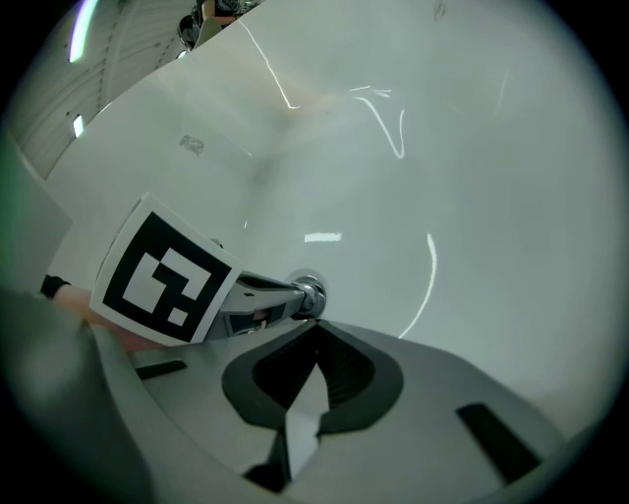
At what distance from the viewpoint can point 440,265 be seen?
0.447ft

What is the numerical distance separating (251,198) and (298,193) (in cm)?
14.9

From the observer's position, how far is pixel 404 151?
8.01 inches

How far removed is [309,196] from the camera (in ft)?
0.886

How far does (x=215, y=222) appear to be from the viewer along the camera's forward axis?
284 mm

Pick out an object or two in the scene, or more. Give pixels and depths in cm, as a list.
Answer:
- stopper [309,294]: 19.6 cm

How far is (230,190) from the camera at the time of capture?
31.9cm

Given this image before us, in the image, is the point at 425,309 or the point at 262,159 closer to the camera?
the point at 425,309

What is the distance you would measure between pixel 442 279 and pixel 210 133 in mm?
552

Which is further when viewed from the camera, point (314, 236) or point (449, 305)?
point (314, 236)

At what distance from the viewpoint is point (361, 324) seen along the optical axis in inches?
6.33

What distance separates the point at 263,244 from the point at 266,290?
0.149 meters

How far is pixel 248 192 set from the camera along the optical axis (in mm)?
352

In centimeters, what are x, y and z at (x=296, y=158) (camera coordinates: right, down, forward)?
(-4.8, -22.8, 33.7)

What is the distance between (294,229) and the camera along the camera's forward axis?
0.847ft

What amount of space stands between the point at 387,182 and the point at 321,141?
22.5cm

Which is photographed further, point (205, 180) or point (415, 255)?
point (205, 180)

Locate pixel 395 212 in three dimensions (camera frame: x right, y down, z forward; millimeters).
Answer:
(109, -51, 184)
